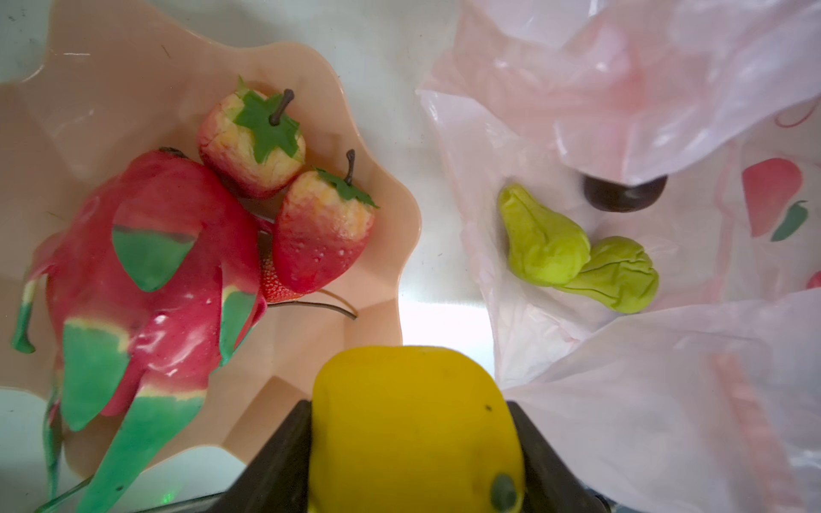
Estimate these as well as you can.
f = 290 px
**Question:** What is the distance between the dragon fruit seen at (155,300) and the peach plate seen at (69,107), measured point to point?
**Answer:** 15.6 cm

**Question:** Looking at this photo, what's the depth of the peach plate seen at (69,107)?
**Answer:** 17.9 cm

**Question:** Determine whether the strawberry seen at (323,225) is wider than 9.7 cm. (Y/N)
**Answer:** N

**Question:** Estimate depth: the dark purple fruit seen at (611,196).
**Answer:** 26.1 cm

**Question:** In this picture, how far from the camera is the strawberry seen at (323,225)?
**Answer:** 15.8 cm

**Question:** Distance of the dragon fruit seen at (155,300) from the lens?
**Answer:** 12.5 cm

